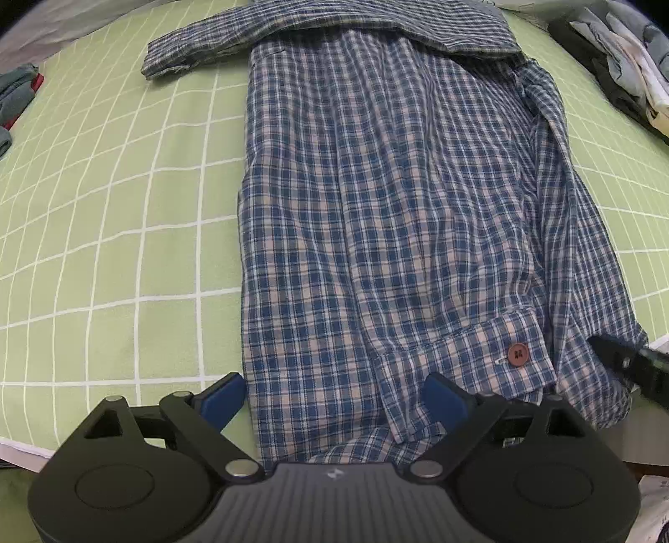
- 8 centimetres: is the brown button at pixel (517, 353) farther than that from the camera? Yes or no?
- yes
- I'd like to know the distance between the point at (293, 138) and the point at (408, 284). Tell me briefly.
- Roughly 11.5 centimetres.
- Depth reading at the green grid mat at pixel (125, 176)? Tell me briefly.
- 17.2 centimetres from the camera.
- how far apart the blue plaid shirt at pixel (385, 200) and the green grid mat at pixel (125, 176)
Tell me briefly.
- Just about 17.5 centimetres.
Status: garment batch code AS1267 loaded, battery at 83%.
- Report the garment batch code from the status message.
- The garment batch code is AS1267.
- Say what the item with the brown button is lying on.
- It is lying on a green cloth surface with white grid lines.
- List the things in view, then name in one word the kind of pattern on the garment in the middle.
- Plaid
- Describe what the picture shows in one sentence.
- A partly folded blue plaid shirt lies on a green surface with white grid lines, with a black gripper with blue-tipped fingers in front and other folded clothes near the top corners.
